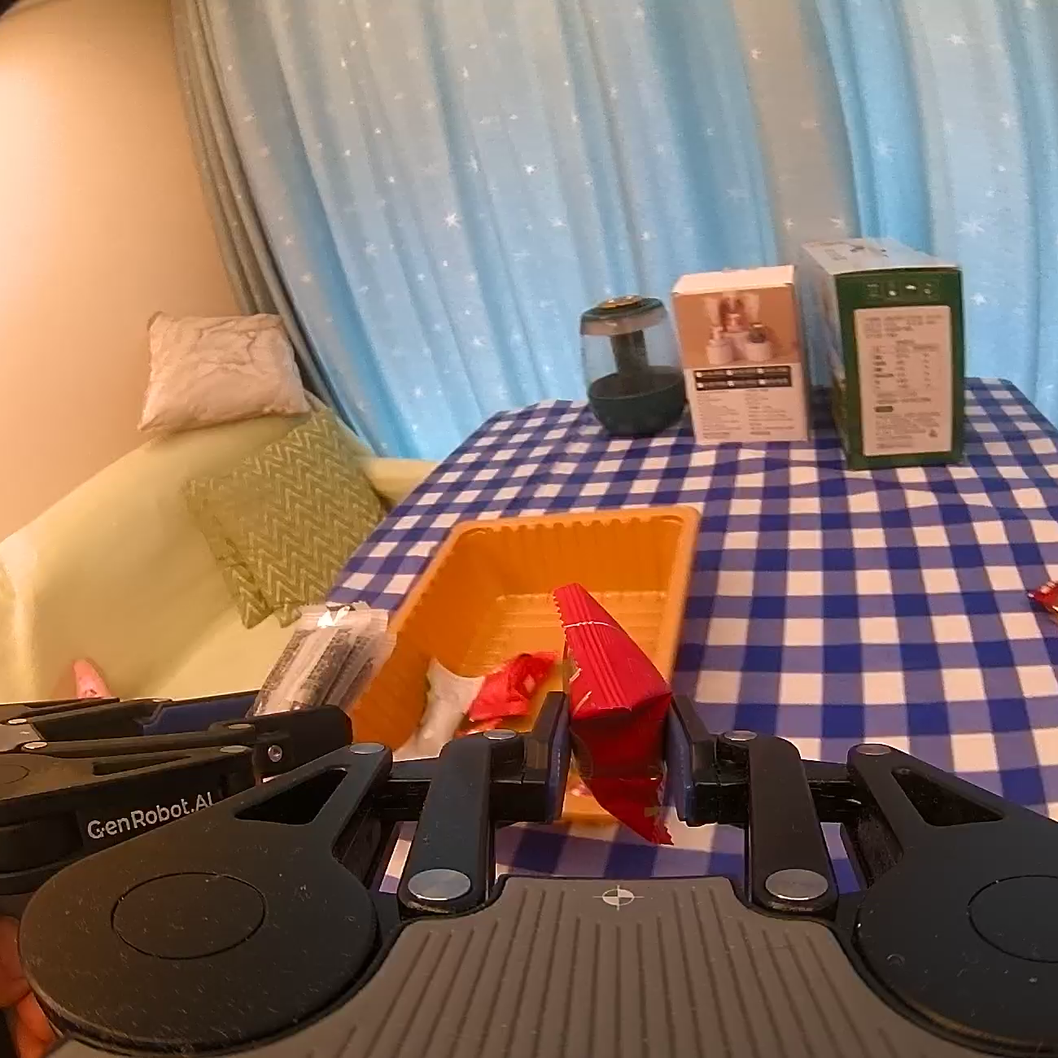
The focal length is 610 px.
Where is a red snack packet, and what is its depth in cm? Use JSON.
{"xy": [507, 688], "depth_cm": 40.7}
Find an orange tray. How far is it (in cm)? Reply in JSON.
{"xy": [480, 604], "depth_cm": 51.4}
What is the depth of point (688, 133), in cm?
75.7
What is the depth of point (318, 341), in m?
1.37
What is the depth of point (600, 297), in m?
0.97
